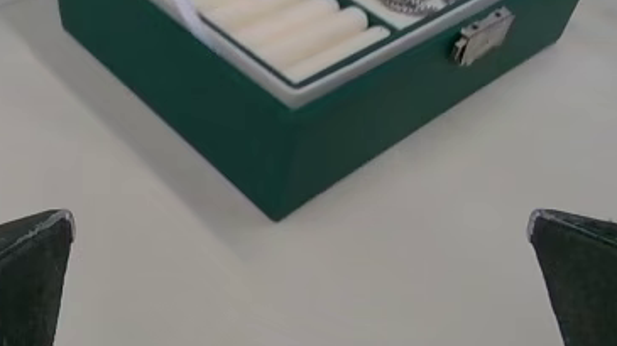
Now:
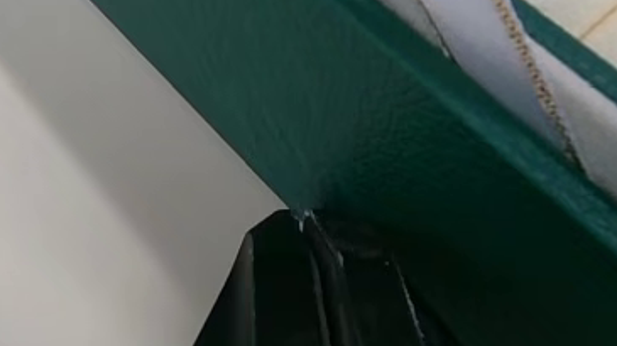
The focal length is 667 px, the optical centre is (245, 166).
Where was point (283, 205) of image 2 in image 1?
[168, 127]
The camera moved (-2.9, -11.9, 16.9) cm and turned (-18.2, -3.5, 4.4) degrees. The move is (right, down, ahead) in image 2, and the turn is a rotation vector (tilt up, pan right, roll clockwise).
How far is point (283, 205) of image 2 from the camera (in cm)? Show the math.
Same point in image 1: (168, 127)
Lens distortion: small
With the camera's turn undone = (168, 127) rotated by (18.2, 3.5, -4.4) degrees = (194, -91)
Parallax in y = -91 - 205 = -296 px
Pixels from centre = -91 - 166 = -257 px
Depth = (focal length × move down - pixels from centre × move ahead) / parallax = (667 × (-11.9) - (-257) × 16.9) / (-296) = (-7937.3 - (-4343.3)) / (-296) = -3594 / (-296) = 12.1 cm
